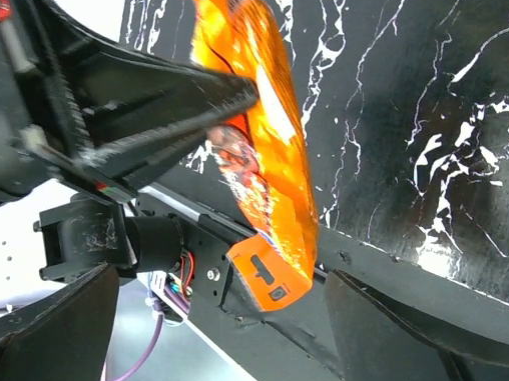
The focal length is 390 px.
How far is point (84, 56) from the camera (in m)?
0.185
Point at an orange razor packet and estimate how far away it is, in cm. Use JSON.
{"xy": [260, 152], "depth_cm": 18.1}
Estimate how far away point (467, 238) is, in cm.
23.7
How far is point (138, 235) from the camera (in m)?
0.404
